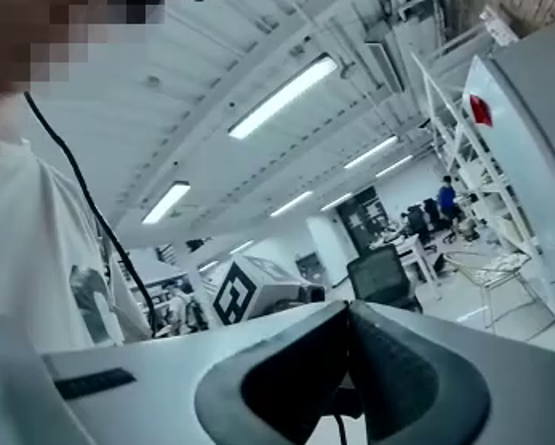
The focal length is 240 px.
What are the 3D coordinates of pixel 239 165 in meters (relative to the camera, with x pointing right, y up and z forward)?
(-0.672, 0.946, 4.138)

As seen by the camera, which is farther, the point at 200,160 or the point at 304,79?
the point at 200,160

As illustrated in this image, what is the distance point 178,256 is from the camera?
4.449 metres

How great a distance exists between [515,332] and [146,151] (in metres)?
4.244

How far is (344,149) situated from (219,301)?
3.976 m

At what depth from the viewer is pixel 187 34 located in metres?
1.661

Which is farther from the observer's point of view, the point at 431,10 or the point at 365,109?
the point at 365,109

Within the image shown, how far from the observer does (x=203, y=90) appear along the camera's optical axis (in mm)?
2356

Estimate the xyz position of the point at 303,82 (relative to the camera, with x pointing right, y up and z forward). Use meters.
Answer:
(0.183, 1.288, 2.015)

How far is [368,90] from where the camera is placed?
10.325 feet

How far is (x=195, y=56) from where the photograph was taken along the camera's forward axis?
191.7 cm

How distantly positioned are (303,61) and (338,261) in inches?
114.79

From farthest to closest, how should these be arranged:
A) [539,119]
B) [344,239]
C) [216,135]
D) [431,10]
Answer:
[344,239]
[216,135]
[431,10]
[539,119]

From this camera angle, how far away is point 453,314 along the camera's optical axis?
1.945m

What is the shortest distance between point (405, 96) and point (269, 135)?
2267 millimetres

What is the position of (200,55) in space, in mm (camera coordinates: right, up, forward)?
(-771, 1445, 1914)

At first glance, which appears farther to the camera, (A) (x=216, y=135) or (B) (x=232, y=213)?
(B) (x=232, y=213)

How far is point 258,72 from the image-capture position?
207.5cm

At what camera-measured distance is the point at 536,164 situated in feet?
1.710

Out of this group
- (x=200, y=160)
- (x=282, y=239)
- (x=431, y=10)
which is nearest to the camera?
(x=431, y=10)

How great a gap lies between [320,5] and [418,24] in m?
0.987

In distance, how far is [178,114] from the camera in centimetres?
259.0

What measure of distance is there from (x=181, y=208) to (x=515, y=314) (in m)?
5.005
